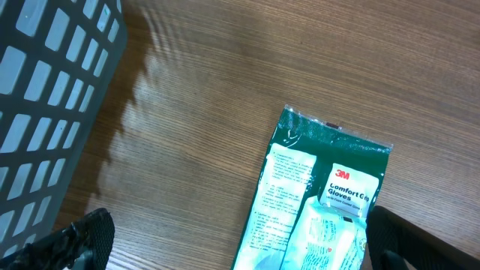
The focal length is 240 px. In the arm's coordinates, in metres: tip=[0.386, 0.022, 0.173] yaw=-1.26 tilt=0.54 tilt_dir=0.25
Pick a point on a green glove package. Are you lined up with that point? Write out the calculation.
Green glove package: at (320, 179)
Where the gripper would land: (233, 178)
Gap right in the picture ≈ 0.096 m
Gap up in the picture ≈ 0.001 m
Picture right, in the arm's axes = (cos(yaw), sin(yaw)) = (cos(-1.26), sin(-1.26)) = (0.306, -0.952)
Picture up, in the arm's axes = (-sin(yaw), cos(yaw)) = (0.952, 0.306)
Move = gap right * picture right + gap up * picture up = 0.096 * (0.306, -0.952) + 0.001 * (0.952, 0.306) = (0.030, -0.091) m
New position = tip + move = (0.386, 0.022) + (0.030, -0.091) = (0.416, -0.069) m
Distance to move = sqrt(0.030^2 + (-0.091)^2) = 0.096 m
Lined up (within 0.02 m)? 0.096 >= 0.02, so no
